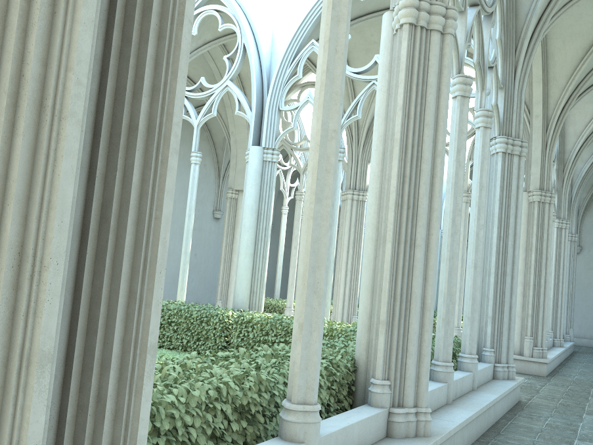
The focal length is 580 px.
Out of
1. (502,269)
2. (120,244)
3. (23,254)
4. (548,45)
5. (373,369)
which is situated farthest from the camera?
(548,45)

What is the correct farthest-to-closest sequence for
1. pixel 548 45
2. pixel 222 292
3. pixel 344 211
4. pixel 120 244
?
1. pixel 222 292
2. pixel 344 211
3. pixel 548 45
4. pixel 120 244

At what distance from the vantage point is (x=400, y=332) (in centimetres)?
481

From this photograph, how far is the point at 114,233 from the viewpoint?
192 cm

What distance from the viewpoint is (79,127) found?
1.64 meters

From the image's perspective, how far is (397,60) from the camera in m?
5.11

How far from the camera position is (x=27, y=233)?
157cm

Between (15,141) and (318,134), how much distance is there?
2.29 metres

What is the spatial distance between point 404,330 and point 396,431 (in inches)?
31.7

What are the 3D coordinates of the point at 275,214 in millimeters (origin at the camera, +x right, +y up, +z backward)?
(-988, 367, -27433)

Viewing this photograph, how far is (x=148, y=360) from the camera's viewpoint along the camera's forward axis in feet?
6.25

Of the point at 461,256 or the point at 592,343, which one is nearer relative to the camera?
the point at 461,256

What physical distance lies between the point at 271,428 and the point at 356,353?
147 centimetres

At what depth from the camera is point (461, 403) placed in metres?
6.45

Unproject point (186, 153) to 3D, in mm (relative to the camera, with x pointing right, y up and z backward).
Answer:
(-4083, 2564, -21785)

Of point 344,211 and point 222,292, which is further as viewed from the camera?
point 222,292

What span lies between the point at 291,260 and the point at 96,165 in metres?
14.3

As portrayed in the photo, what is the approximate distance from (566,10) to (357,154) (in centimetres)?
662

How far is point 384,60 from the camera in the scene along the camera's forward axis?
5316 millimetres

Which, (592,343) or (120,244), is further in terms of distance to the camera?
(592,343)

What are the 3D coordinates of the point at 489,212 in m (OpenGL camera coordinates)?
(3.02, 0.15, -9.10)

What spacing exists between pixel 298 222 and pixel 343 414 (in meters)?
12.0

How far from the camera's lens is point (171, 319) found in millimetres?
10850
